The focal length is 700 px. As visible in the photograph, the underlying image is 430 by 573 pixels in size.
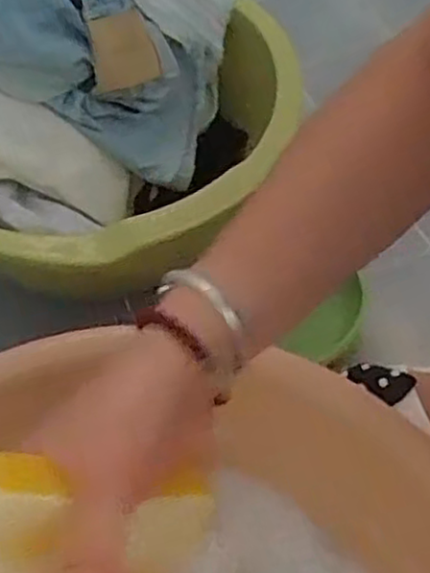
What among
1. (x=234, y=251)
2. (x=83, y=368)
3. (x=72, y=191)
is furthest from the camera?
(x=72, y=191)

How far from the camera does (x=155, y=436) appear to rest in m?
0.29

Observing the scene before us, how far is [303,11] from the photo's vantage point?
986mm

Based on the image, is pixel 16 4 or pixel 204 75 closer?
pixel 16 4

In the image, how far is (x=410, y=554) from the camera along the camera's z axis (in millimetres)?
503

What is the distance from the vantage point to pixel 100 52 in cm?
54.6

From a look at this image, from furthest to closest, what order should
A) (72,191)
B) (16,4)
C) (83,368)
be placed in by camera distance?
(72,191)
(16,4)
(83,368)

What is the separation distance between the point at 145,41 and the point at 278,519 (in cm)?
38.8

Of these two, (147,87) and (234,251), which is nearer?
(234,251)

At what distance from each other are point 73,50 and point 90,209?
13.4cm

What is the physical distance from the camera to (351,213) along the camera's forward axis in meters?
0.34

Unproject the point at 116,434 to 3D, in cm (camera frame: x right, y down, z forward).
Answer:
(-4.0, 5.8, 28.3)

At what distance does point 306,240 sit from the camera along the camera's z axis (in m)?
0.34

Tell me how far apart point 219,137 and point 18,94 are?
8.88 inches

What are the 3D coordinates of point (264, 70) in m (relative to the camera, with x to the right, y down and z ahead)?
(0.051, -0.225, 0.722)

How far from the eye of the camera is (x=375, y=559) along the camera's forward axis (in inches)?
19.73

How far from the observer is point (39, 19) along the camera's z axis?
53.5 centimetres

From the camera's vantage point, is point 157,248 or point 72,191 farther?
point 72,191

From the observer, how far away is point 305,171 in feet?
1.08

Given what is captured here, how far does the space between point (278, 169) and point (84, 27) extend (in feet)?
0.98

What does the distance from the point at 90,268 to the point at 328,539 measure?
24.7cm

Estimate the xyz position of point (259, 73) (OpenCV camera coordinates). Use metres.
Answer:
(0.046, -0.222, 0.721)

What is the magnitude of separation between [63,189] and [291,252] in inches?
11.64
